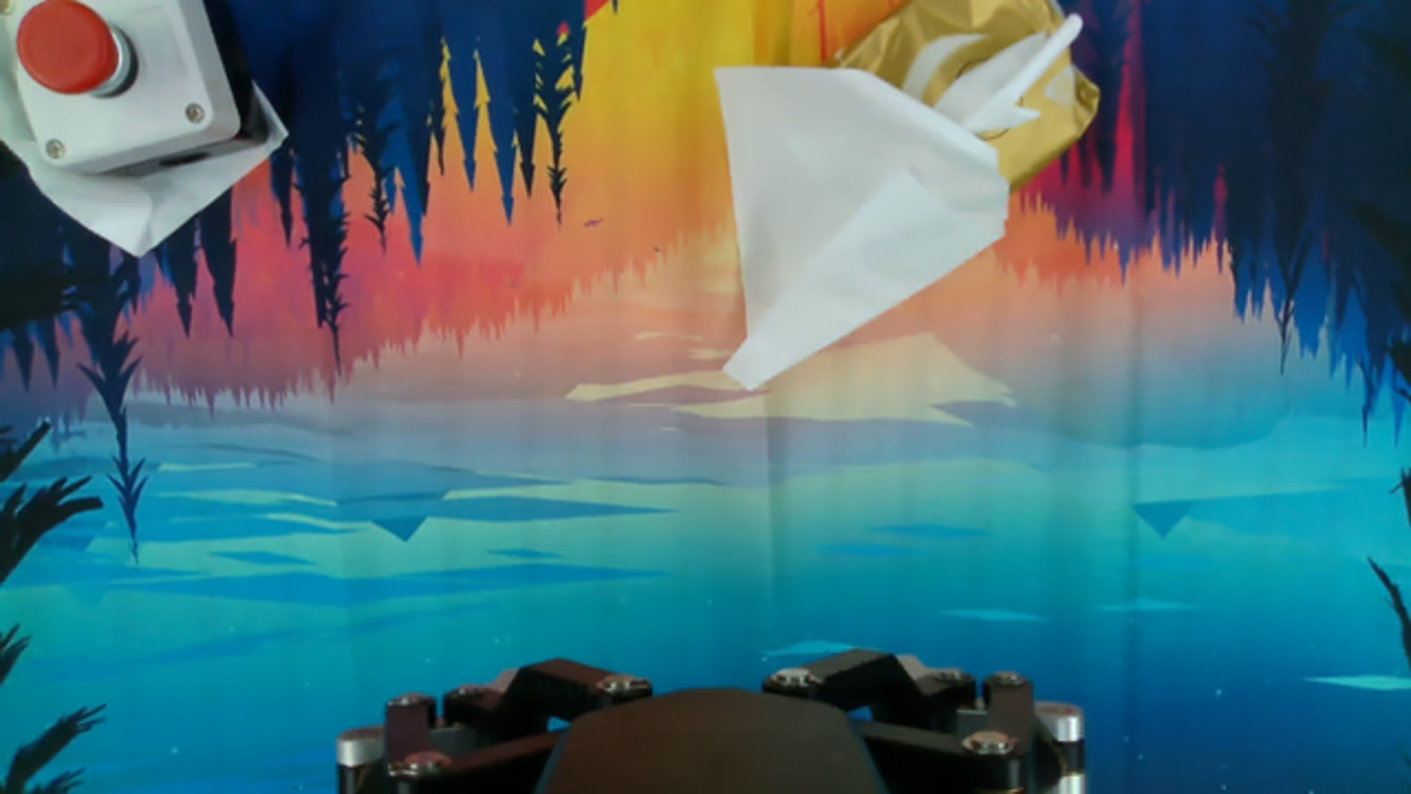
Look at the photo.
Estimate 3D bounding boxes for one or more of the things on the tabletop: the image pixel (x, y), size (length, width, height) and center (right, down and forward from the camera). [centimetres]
- white tissue: [856, 195], [14.8, 14.2, 8.9], [8.4, -8.1, 45.7] cm

